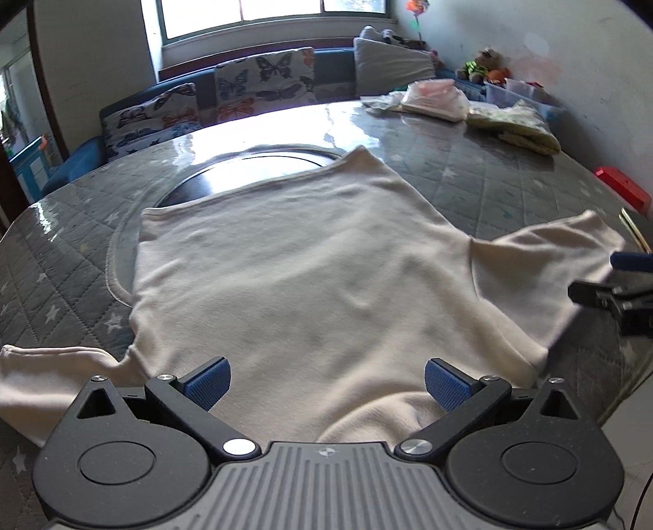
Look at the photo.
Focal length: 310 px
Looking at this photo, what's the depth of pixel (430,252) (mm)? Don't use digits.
Two hundred thirty-three millimetres.
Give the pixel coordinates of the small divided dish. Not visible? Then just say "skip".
skip
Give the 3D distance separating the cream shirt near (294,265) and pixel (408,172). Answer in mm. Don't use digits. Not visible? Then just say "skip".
Two hundred two millimetres.
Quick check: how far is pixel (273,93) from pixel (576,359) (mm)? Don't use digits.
One thousand eight hundred sixty-nine millimetres.
